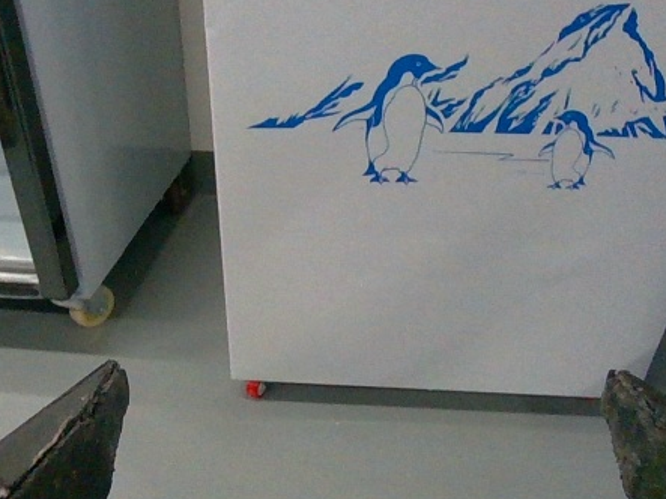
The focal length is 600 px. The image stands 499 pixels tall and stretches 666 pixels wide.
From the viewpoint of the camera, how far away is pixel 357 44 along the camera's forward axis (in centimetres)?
52.3

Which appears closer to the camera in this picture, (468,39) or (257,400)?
(468,39)

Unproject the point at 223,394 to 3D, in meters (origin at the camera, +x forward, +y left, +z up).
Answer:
(0.768, 0.142, -0.188)

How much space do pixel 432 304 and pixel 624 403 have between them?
1.807ft

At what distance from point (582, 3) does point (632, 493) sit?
493mm

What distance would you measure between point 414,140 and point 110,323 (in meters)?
0.552

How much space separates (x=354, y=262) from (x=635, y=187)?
0.274 metres

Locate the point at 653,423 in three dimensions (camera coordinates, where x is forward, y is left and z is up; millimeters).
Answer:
(87, -46, -25)

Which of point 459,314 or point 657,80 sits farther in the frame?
point 459,314

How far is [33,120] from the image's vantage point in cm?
62.6

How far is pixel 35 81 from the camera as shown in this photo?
612mm

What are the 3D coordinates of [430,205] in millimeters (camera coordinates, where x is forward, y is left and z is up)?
(582, -93, 42)

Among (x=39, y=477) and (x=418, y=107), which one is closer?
(x=39, y=477)

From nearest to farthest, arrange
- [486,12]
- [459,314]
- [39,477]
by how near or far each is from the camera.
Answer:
[39,477] → [486,12] → [459,314]

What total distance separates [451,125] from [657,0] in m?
0.186

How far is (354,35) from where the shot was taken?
0.522 meters

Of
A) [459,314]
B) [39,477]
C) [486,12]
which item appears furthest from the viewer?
[459,314]

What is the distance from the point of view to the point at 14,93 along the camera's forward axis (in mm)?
599

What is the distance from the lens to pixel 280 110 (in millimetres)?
545

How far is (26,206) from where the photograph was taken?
67.2cm

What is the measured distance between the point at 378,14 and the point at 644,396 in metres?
0.479

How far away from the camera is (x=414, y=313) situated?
0.649 m

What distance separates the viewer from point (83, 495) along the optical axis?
3.28 inches
